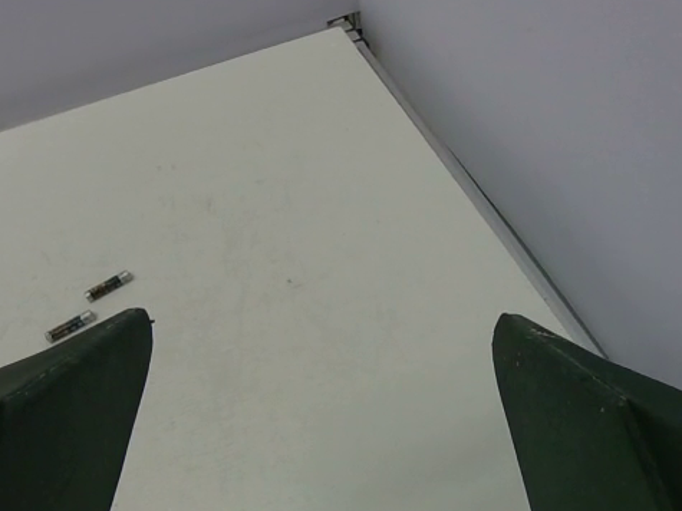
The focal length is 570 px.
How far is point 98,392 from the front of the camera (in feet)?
0.38

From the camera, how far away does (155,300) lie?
0.49 metres

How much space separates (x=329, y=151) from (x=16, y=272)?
0.33 meters

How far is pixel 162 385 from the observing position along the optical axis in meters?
0.44

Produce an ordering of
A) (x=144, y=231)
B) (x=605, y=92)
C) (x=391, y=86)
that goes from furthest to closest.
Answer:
(x=391, y=86) → (x=144, y=231) → (x=605, y=92)

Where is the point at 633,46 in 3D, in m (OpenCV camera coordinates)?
(0.168, -0.120, 0.324)

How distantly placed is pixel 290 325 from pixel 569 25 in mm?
298

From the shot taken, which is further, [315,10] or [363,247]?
[315,10]

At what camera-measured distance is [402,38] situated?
0.66 metres

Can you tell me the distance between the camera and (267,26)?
0.75 metres

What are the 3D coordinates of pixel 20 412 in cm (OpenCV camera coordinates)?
(-4.9, 2.4, 8.5)

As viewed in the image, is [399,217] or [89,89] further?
[89,89]

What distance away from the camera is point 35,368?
98mm

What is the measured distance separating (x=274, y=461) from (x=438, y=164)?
320mm

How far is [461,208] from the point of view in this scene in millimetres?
521

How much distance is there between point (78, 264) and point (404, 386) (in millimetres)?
327

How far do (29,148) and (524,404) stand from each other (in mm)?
679

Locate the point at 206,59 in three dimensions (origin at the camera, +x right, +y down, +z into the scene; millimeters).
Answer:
(-182, -264, 755)

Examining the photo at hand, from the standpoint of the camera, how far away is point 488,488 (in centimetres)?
37.2

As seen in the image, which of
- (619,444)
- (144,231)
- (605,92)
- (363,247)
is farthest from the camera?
(144,231)

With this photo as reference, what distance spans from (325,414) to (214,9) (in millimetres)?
539

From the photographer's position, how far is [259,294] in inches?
19.16

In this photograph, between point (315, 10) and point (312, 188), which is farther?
point (315, 10)
